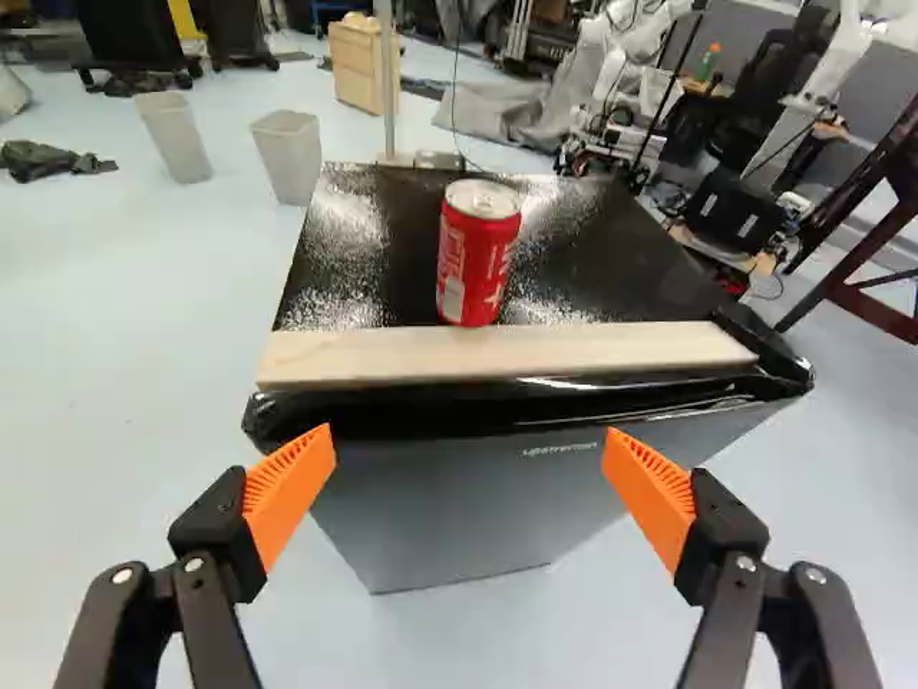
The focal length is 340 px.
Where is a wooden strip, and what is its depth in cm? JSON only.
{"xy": [377, 355], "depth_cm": 27.3}
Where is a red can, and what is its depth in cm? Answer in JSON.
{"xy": [479, 216], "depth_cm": 22.9}
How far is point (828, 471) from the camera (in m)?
1.224
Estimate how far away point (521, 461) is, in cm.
31.5
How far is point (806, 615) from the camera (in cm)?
9.0
